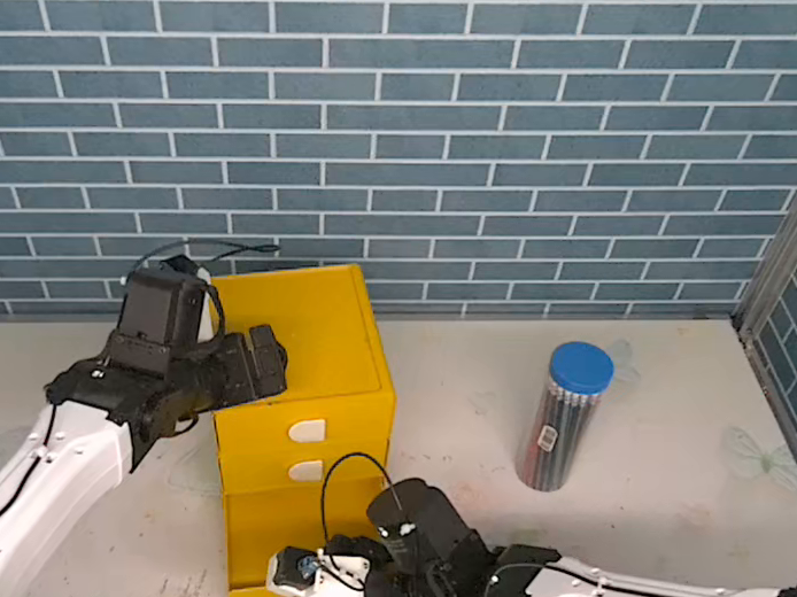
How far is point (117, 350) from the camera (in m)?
0.669
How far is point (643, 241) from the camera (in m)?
1.175
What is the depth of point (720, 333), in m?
1.256
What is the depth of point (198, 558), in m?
0.998
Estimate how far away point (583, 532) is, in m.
1.005
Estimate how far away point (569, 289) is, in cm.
124.2
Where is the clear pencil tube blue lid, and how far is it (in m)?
(580, 371), 0.919 m
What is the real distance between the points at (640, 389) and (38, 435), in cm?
86.7
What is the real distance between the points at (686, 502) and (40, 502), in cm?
82.0
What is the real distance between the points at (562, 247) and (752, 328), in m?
0.342
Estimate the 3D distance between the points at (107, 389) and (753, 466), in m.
0.852
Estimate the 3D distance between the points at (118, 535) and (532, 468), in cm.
50.8
